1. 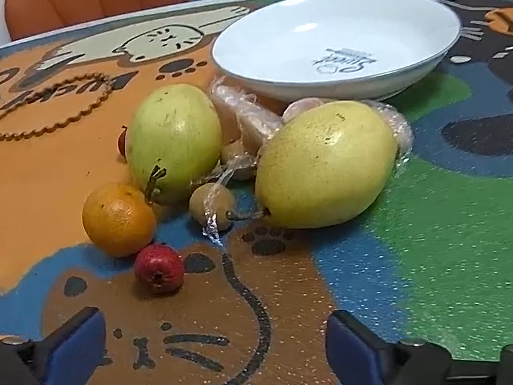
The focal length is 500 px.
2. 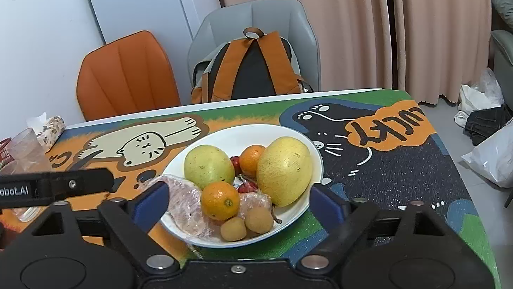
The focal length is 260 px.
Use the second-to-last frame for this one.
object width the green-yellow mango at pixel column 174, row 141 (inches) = 2.6
